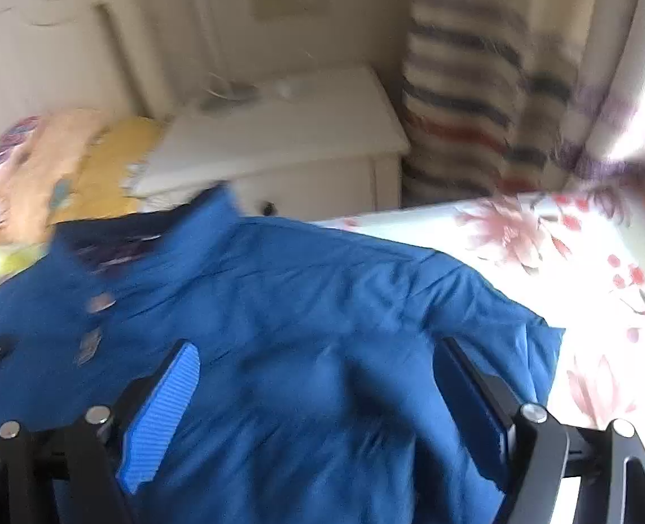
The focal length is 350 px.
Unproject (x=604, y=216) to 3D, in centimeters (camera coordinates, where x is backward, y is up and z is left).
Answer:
(-22.9, 3.7, -24.7)

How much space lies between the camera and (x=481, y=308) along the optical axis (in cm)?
17.6

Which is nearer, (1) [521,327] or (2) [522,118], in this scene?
(1) [521,327]

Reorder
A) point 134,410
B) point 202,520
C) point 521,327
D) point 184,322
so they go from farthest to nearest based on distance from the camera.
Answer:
point 184,322 → point 521,327 → point 202,520 → point 134,410

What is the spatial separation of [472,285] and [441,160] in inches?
20.20

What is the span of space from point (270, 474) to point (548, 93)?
0.501 meters

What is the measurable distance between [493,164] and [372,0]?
0.501 metres

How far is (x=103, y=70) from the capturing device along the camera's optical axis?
698mm

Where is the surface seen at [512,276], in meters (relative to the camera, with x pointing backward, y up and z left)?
(-0.214, -0.010, -0.130)

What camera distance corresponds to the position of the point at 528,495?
0.153ft

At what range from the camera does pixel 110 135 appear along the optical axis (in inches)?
29.87

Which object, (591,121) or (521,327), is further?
(591,121)

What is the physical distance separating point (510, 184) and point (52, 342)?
2.042 ft

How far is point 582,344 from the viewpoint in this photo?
17.3cm

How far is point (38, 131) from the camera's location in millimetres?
672

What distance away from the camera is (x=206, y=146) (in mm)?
643

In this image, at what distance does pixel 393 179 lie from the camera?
0.624 meters

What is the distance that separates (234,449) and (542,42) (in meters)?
0.505

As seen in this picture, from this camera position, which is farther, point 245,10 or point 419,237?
point 245,10

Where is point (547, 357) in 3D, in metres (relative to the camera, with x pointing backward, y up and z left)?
(-0.149, -0.050, -0.117)

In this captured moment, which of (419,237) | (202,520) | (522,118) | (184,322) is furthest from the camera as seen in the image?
(522,118)

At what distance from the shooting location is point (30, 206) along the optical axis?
0.567 meters

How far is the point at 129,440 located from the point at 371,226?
219 millimetres
